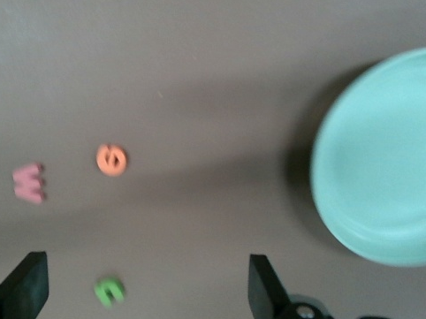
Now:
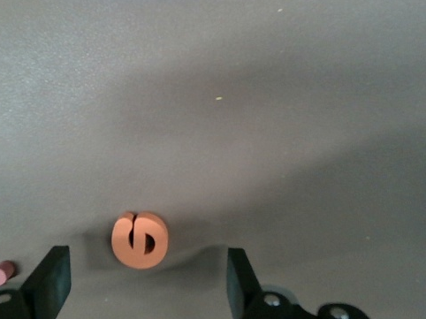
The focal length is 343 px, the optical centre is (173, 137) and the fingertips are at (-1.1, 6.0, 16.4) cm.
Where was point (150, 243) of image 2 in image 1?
[117, 162]
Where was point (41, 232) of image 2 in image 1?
[58, 150]
